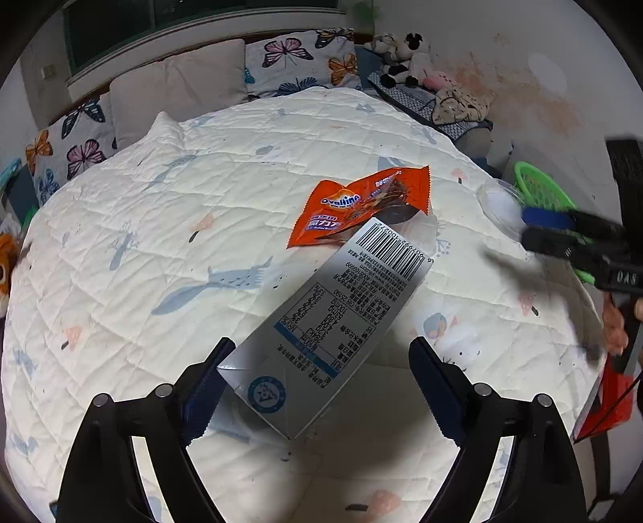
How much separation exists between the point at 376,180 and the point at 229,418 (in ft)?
0.690

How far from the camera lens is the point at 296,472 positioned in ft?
0.368

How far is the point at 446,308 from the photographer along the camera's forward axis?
0.173 metres

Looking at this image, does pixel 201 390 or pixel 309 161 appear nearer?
pixel 201 390

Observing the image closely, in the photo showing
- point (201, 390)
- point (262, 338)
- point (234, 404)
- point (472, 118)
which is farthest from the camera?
point (472, 118)

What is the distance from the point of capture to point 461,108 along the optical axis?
721 mm

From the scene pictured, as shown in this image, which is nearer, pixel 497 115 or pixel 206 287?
pixel 206 287

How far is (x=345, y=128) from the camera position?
313 mm

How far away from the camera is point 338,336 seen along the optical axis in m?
0.093

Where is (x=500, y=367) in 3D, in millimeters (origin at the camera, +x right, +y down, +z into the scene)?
(142, 73, 146)

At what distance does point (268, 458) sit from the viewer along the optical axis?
11.6 centimetres

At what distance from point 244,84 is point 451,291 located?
1.053 m

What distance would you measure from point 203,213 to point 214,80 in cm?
88.2

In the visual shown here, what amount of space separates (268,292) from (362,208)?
92mm

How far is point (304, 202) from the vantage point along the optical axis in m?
0.224

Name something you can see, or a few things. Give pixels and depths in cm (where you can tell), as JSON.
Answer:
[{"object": "milk carton", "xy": [329, 322], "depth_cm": 9.6}, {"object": "white quilt", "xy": [168, 249], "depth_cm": 19.2}, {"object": "dark window", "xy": [168, 15]}]

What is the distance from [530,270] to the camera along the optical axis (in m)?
0.197

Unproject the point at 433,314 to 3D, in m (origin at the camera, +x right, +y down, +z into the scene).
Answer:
(0.085, 0.030, 0.171)
